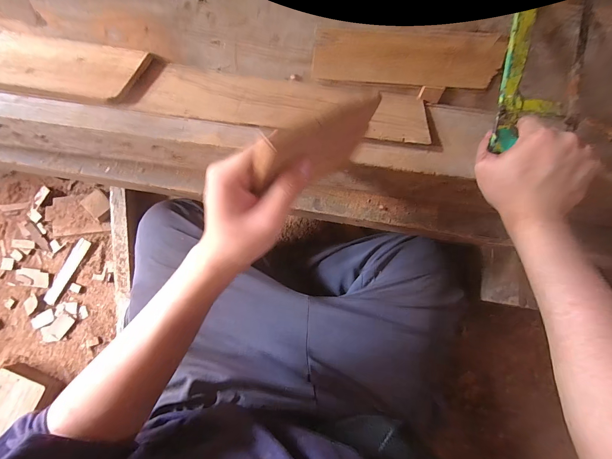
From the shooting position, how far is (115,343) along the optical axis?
11.61 inches

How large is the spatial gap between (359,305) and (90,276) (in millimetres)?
615

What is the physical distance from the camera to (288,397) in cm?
39.3

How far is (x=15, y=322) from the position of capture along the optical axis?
66.7 cm

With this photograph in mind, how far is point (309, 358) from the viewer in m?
0.419

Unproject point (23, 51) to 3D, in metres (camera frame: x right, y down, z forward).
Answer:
(-0.379, -0.238, 0.395)

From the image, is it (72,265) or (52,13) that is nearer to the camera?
(52,13)

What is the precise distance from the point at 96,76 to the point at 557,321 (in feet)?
1.939

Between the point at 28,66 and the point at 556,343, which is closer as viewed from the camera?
the point at 556,343

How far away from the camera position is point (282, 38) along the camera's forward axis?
40.1cm

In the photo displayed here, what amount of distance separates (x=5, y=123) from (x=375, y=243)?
1.830ft

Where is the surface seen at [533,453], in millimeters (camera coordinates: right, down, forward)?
(479, 472, 621)

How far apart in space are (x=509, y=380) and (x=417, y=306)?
0.360m

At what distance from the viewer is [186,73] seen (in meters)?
0.416

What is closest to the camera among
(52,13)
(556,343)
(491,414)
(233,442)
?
(556,343)

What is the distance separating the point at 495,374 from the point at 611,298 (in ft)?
1.622

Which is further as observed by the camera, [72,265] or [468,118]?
[72,265]

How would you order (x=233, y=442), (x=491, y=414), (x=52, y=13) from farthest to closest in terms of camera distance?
(x=491, y=414), (x=52, y=13), (x=233, y=442)

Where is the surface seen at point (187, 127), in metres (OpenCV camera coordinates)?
(-0.148, -0.128, 0.369)

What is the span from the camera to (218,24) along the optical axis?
397 mm

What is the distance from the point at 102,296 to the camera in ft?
2.214

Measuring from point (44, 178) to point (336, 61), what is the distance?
28.73 inches

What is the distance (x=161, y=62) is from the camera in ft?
1.374
